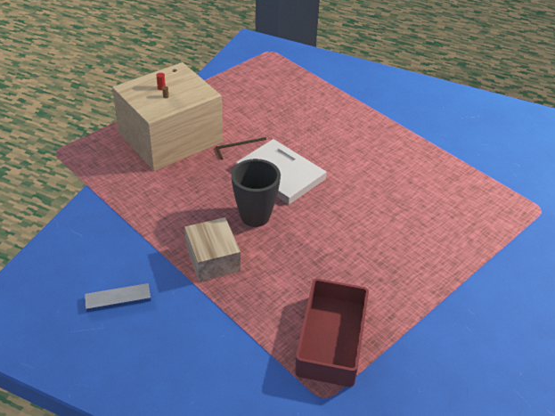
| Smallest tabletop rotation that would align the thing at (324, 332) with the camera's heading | 10° |
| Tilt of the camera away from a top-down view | 46° |
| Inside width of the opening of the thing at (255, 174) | 4.6 cm |
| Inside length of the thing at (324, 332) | 9.2 cm |
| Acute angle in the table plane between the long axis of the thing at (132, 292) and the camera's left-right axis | 14° |
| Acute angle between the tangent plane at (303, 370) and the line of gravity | 0° |
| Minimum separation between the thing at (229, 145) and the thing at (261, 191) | 8.8 cm |
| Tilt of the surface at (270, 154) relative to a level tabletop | 1° |
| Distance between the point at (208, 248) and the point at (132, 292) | 8.6 cm |
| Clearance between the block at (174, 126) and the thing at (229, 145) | 0.5 cm |
